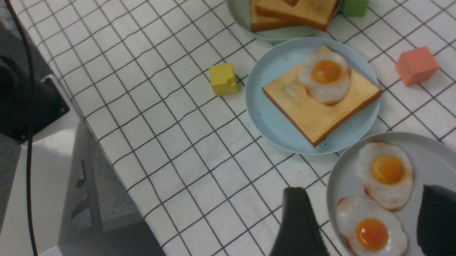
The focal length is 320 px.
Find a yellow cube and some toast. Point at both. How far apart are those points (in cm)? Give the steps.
Yellow cube: pixel (223, 84), depth ≈ 47.4 cm
Toast: pixel (311, 12), depth ≈ 48.8 cm
Gap across the image ≈ 17.0 cm
Depth gap = 48.8 − 47.4 = 1.4 cm
Straight-line distance = √(gap across the image² + depth gap²) = √(17.0² + 1.4²) = 17.1 cm
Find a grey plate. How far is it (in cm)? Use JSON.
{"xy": [433, 157], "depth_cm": 42.0}
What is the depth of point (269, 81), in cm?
49.9
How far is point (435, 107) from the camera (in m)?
0.447
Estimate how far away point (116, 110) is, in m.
0.523
